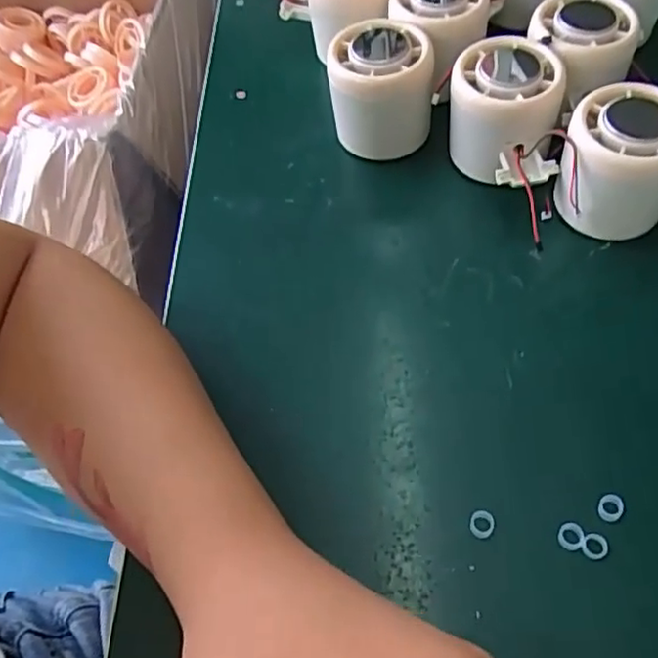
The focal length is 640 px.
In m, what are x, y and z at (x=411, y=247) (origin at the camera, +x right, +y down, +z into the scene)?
(0.043, -0.042, 0.332)

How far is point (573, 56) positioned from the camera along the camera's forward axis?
31.6 centimetres

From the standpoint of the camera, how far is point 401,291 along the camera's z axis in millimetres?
321

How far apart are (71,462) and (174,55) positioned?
1.226ft

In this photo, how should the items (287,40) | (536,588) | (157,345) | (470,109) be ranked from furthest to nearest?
(287,40) → (470,109) → (157,345) → (536,588)

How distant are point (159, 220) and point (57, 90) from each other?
0.387 meters

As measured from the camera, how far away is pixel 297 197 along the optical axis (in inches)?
13.85

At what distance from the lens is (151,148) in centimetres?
44.5

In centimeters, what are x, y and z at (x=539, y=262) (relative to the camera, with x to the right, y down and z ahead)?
(10.5, -3.3, 31.5)

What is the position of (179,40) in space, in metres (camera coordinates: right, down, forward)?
(-0.116, -0.226, 0.506)

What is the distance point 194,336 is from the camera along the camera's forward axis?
12.50 inches

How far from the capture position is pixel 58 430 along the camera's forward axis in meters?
0.233

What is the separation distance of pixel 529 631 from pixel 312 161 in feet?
0.847

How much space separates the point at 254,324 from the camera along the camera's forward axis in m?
0.322

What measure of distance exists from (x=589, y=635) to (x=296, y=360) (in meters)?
0.167

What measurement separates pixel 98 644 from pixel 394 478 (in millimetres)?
225

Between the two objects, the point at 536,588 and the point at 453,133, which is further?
the point at 453,133

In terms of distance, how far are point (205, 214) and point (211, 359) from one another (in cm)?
8.9

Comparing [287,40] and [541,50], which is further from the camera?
[287,40]

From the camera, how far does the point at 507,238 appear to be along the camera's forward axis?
321 mm

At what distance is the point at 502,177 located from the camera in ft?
1.015

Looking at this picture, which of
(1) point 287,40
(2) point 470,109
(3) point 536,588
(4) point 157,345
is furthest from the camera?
(1) point 287,40
